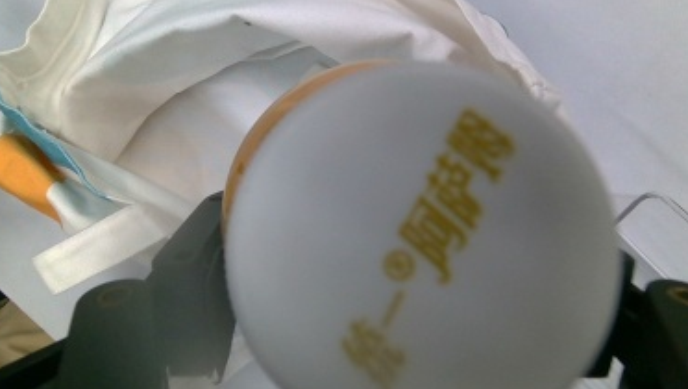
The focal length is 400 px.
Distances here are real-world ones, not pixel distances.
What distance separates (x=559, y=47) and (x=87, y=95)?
0.995 feet

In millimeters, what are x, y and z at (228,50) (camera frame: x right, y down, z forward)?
(-71, -88, 242)

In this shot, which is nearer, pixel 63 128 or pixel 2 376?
pixel 2 376

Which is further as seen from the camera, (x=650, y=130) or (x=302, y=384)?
(x=650, y=130)

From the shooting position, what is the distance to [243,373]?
0.299m

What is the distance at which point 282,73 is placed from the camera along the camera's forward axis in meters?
0.284

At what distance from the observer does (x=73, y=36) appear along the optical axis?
0.238 metres

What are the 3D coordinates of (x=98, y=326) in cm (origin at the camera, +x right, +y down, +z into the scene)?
(-3.7, 2.0, 6.0)

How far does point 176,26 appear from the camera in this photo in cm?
19.6

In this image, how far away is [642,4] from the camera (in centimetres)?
27.3

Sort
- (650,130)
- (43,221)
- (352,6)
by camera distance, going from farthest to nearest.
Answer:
(43,221) → (650,130) → (352,6)

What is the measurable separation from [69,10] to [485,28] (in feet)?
0.768

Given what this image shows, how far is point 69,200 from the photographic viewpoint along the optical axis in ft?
0.715

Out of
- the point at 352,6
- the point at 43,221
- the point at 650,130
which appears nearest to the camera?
the point at 352,6

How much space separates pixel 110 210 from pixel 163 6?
11.4 cm

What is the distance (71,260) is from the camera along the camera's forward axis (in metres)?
0.200

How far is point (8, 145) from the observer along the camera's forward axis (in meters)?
0.213

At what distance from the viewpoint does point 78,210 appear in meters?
0.219

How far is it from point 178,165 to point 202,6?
12.9cm

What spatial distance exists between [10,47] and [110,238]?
20.9cm

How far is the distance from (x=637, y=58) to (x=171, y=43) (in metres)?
0.299

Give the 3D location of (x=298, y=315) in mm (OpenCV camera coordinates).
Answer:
(-6, 17, 57)

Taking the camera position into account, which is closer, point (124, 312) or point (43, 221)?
point (124, 312)
